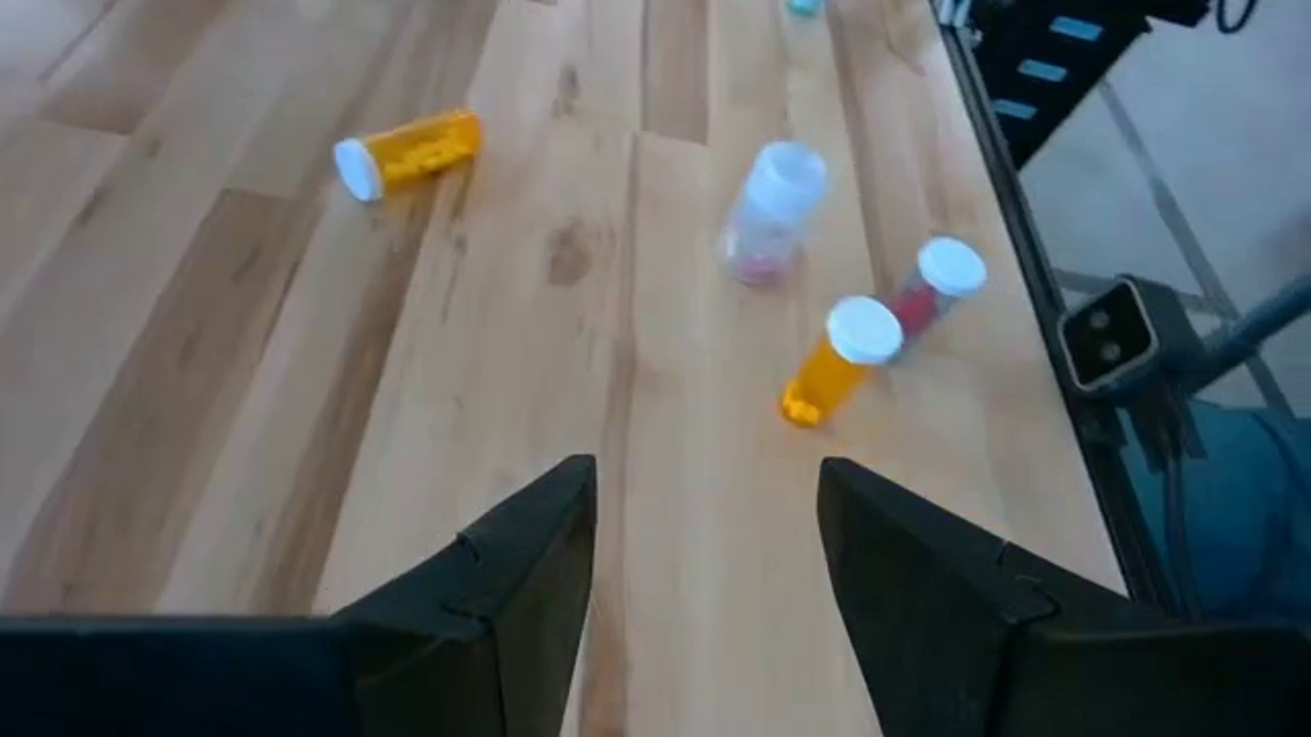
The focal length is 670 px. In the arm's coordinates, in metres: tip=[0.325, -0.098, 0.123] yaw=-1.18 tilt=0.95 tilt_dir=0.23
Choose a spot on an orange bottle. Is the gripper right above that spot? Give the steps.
Orange bottle: pixel (384, 160)
Going straight down, the gripper lands at: (602, 655)
Gap right in the image: about -0.110 m
Gap up in the image: about 0.195 m
Image right, in the arm's axes = (cos(yaw), sin(yaw)) = (cos(-1.18), sin(-1.18)) = (0.381, -0.925)
Image up, in the arm's axes = (-sin(yaw), cos(yaw)) = (0.925, 0.381)
Move = gap right * image right + gap up * image up = -0.110 * (0.381, -0.925) + 0.195 * (0.925, 0.381) = (0.138, 0.176) m
Goal = tip + move = (0.325, -0.098) + (0.138, 0.176) = (0.463, 0.078) m
Length of the move = sqrt(0.138^2 + 0.176^2) = 0.224 m
Lined up (within 0.02 m)? 0.224 >= 0.02, so no
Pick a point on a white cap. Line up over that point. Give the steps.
White cap: pixel (863, 326)
Going straight down, the gripper lands at: (602, 655)
Gap right in the image: about 0.082 m
Gap up in the image: about 0.104 m
Image right, in the arm's axes = (cos(yaw), sin(yaw)) = (cos(-1.18), sin(-1.18)) = (0.381, -0.925)
Image up, in the arm's axes = (-sin(yaw), cos(yaw)) = (0.925, 0.381)
Move = gap right * image right + gap up * image up = 0.082 * (0.381, -0.925) + 0.104 * (0.925, 0.381) = (0.127, -0.036) m
Goal = tip + move = (0.325, -0.098) + (0.127, -0.036) = (0.452, -0.134) m
Length of the move = sqrt(0.127^2 + (-0.036)^2) = 0.132 m
Lined up before moving (within 0.02 m)? 0.132 >= 0.02, so no
